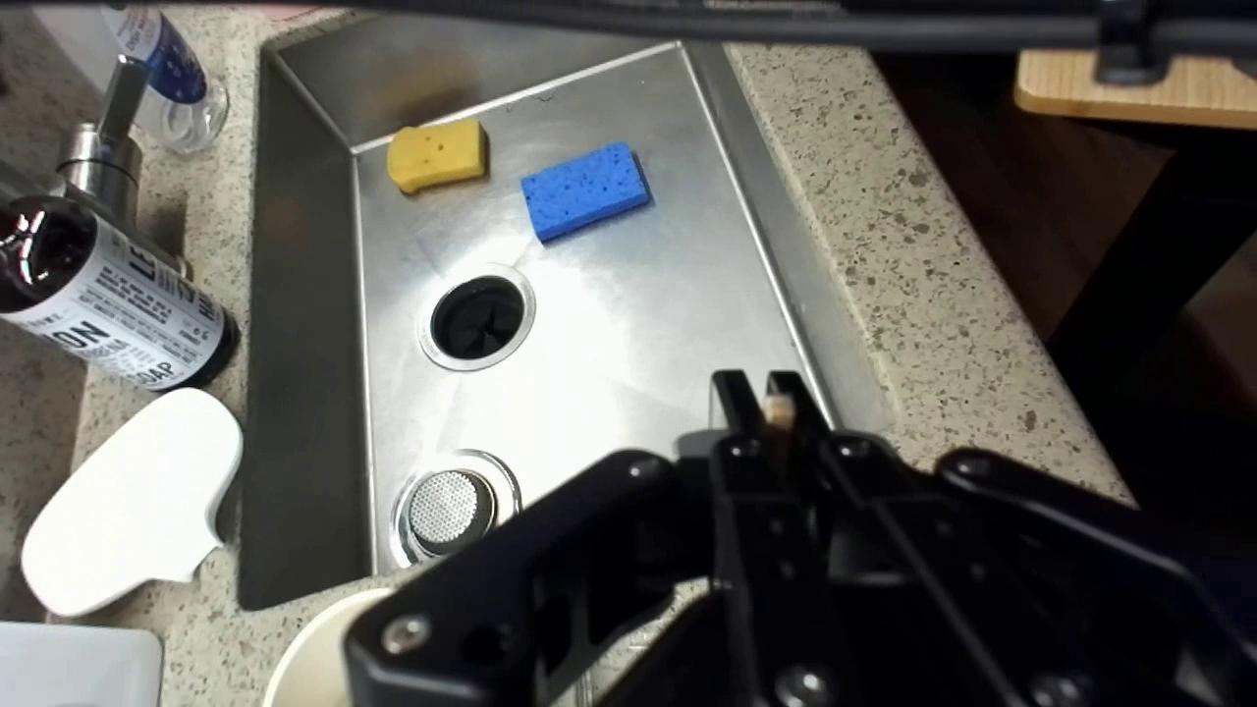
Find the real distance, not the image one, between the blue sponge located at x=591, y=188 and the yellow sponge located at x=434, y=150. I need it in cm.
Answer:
18.1
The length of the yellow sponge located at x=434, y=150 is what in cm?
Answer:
10.5
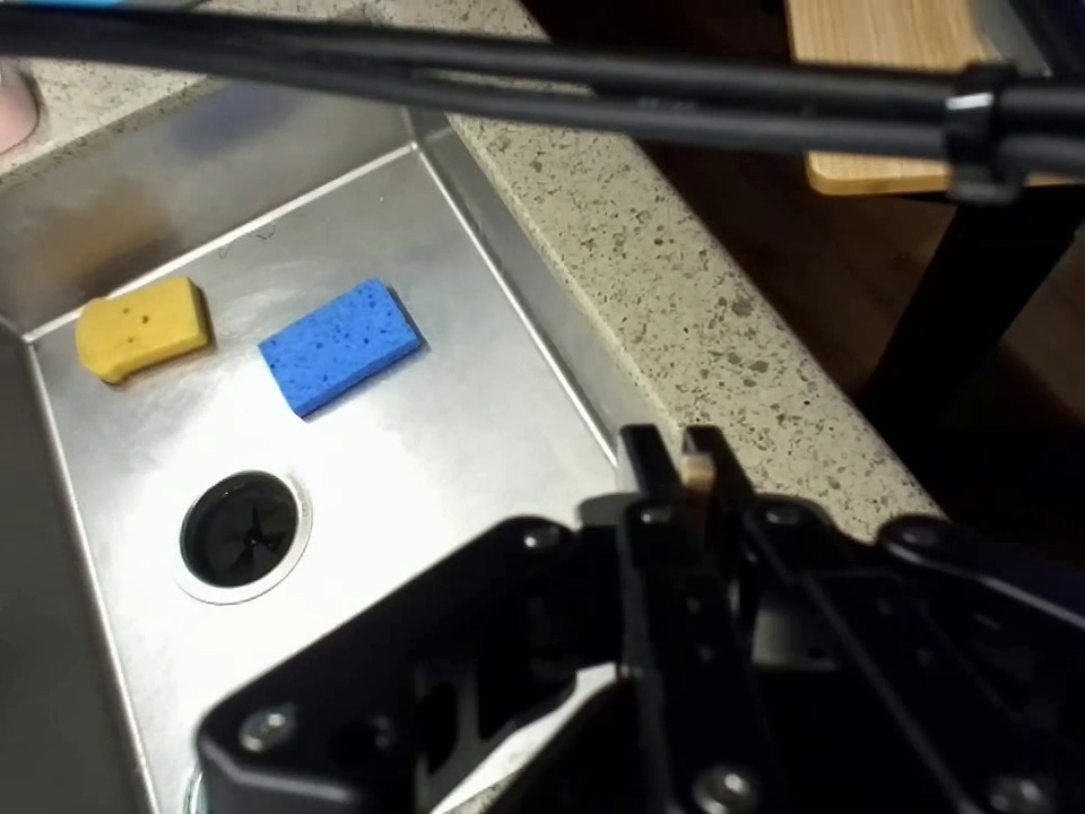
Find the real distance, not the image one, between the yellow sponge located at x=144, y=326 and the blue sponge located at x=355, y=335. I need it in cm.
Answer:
18.0
